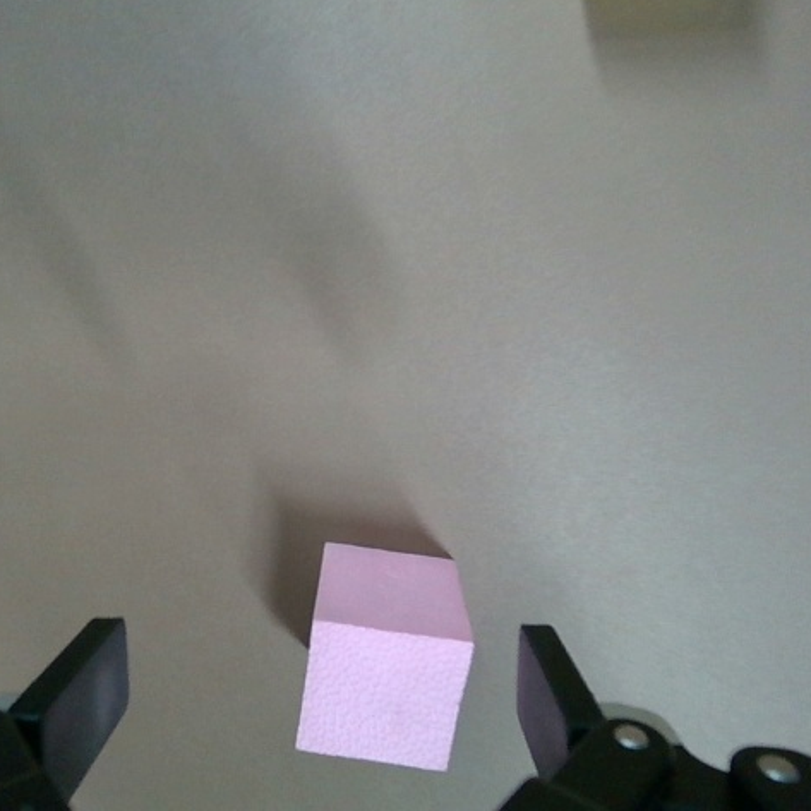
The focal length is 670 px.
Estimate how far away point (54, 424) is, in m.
0.288
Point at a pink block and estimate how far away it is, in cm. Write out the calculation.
Location: (384, 676)
Edge pixels: (374, 762), (404, 552)
Size in pixels = √((404 − 374)² + (762 − 552)²) = 212 px
Real size ≈ 8.4 cm
Depth = focal length × real size / size in pixels = 670 × 8.4 / 212 = 26.5 cm
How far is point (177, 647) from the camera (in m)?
0.317
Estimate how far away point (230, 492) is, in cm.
29.5
